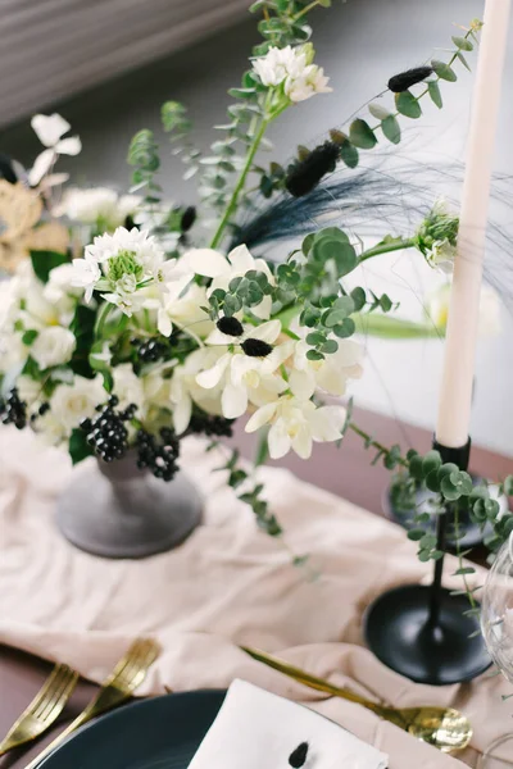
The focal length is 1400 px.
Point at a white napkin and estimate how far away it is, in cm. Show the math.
Location: (278, 737)
Endpoints: (212, 727), (386, 758)
Size in pixels = √((386 − 212)² + (758 − 727)²) = 177 px
Physical size ≈ 10.3 cm
Depth = focal length × physical size / size in pixels = 1400 × 10.3 / 177 = 81.5 cm
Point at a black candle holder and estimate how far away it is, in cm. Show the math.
Location: (428, 618)
Endpoints: (423, 682), (446, 446)
Size in pixels = √((446 − 423)² + (682 − 446)²) = 237 px
Physical size ≈ 16.0 cm
Depth = focal length × physical size / size in pixels = 1400 × 16.0 / 237 = 94.5 cm
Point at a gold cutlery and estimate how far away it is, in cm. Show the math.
Location: (405, 718)
Endpoints: (241, 646), (470, 741)
Size in pixels = √((470 − 241)² + (741 − 646)²) = 248 px
Physical size ≈ 15.6 cm
Depth = focal length × physical size / size in pixels = 1400 × 15.6 / 248 = 88.1 cm
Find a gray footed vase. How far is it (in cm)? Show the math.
Location: (126, 509)
Endpoints: (58, 506), (200, 513)
Size in pixels = √((200 − 58)² + (513 − 506)²) = 142 px
Physical size ≈ 10.7 cm
Depth = focal length × physical size / size in pixels = 1400 × 10.7 / 142 = 105.5 cm
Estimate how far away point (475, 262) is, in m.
0.821
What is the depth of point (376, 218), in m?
0.830
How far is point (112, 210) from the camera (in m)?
1.007
